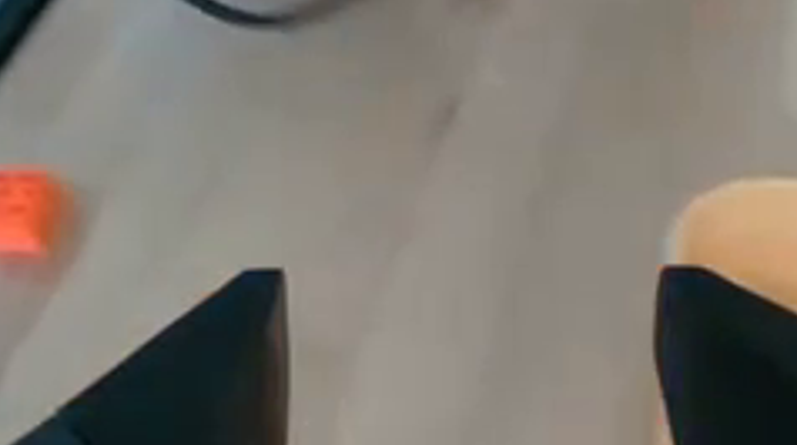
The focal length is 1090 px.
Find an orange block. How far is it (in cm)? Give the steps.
Position in the image: (21, 209)
Edge pixels: (18, 168), (18, 255)
Apparent size = 255 - 168 = 87 px
True size: about 4.0 cm
Distance = focal length * true size / apparent size = 1090 * 4.0 / 87 = 50.1 cm
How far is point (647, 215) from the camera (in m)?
0.473
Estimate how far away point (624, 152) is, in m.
0.496
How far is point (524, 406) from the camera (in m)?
0.426
